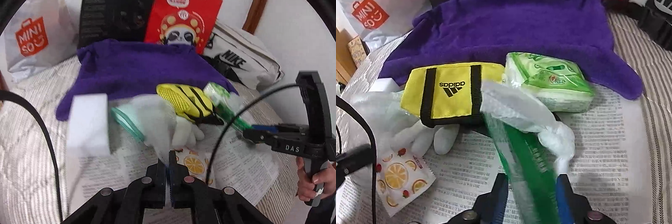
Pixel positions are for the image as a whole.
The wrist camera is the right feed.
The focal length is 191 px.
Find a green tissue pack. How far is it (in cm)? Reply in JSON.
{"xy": [553, 78], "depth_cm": 15.6}
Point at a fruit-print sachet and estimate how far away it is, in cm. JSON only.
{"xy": [398, 180], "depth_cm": 14.1}
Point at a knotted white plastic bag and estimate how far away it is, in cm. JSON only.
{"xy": [528, 112], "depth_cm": 13.4}
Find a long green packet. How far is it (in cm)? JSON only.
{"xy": [531, 177], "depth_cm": 12.0}
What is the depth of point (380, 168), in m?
0.136
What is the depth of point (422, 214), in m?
0.139
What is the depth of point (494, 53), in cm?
19.3
